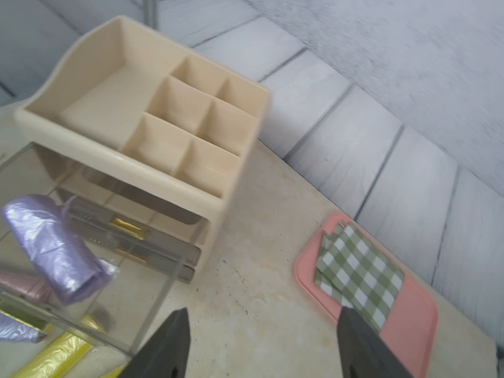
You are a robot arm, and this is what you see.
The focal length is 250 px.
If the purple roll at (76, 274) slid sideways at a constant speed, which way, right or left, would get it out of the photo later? Right.
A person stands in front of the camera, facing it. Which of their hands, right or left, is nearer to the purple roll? Right.
